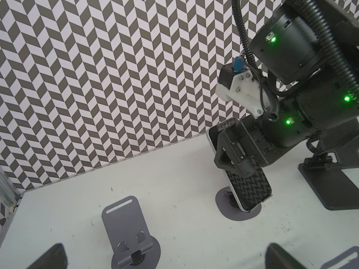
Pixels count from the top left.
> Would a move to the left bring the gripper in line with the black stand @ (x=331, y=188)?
no
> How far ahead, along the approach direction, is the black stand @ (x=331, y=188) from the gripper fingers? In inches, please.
9in
